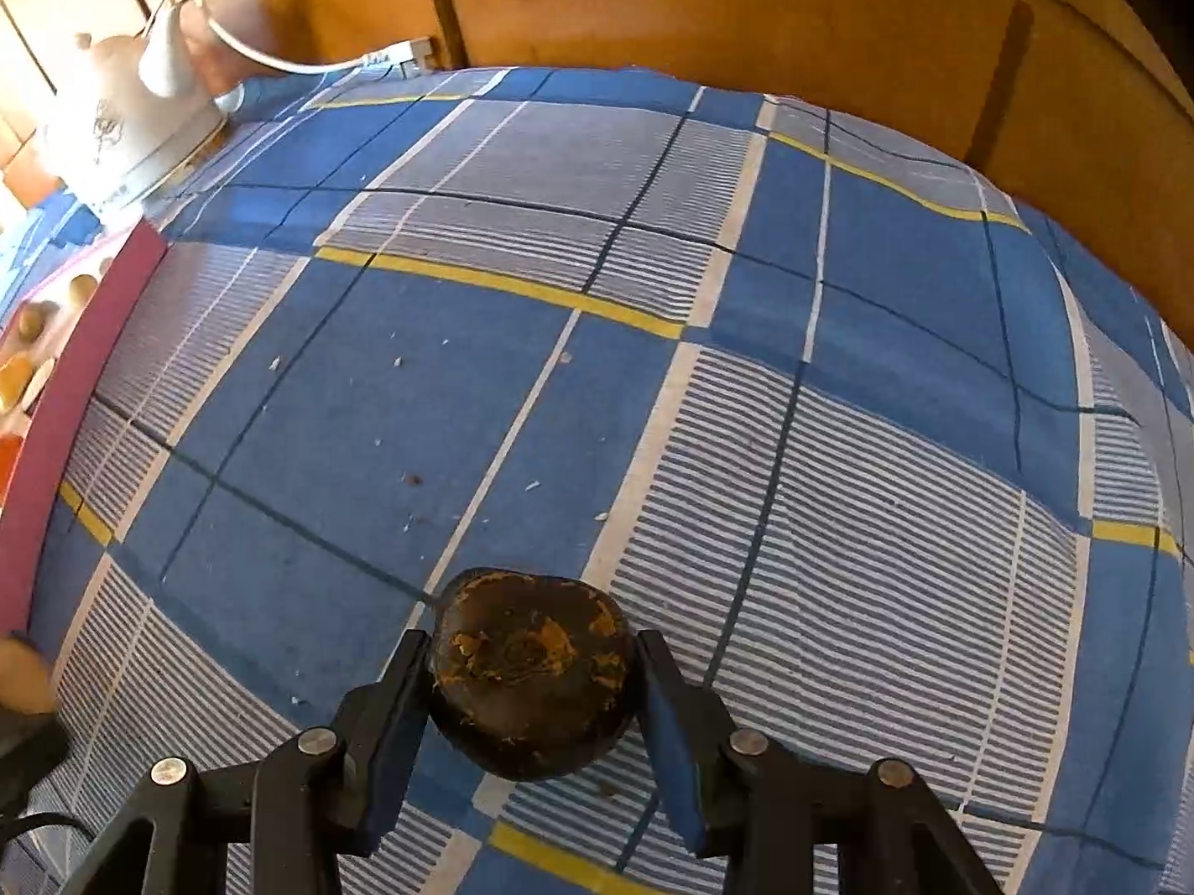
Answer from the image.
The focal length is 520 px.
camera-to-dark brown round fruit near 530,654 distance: 0.103 m
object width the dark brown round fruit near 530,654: 0.043 m
